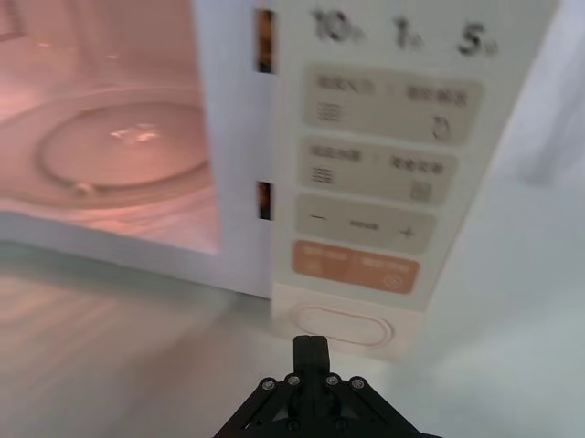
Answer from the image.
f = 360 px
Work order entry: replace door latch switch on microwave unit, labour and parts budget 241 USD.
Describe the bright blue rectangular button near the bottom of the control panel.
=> The coloured rectangular button near the bottom of the panel is orange, not blue.
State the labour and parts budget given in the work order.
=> The labour and parts budget is 241 USD.
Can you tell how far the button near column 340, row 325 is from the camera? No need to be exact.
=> Roughly 9 inches.
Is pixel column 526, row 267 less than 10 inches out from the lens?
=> No.
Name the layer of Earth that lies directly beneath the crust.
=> The mantle
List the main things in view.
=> Open microwave, turntable, control panel, black gripper
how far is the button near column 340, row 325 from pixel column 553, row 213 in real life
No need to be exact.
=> Roughly 13 inches.
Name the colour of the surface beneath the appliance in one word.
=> White
